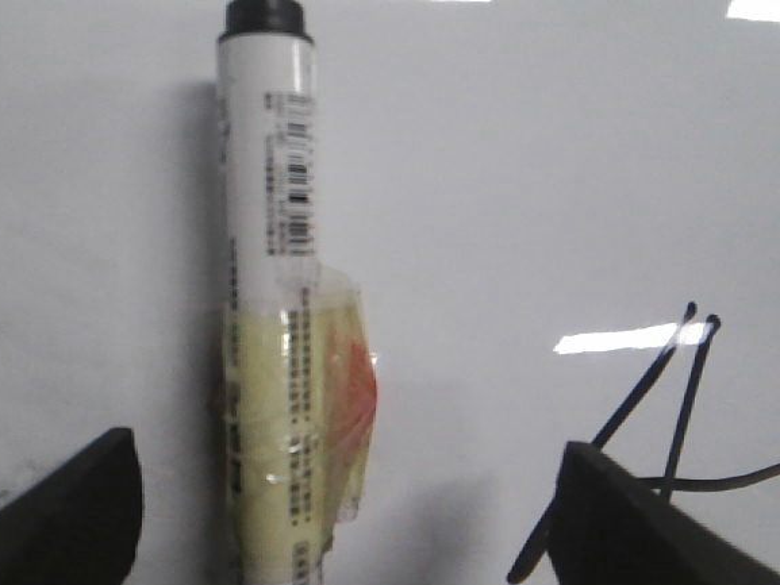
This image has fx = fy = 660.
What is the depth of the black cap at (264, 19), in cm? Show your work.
True size ≈ 1.2 cm
Endpoints: (226, 19), (303, 20)
Apparent size = √((303 − 226)² + (20 − 19)²) = 77 px
Depth = focal length × true size ÷ apparent size = 660 × 1.2 ÷ 77 = 10.3 cm
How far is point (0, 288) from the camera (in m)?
0.099
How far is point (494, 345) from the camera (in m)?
0.124
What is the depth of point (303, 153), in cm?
10.2
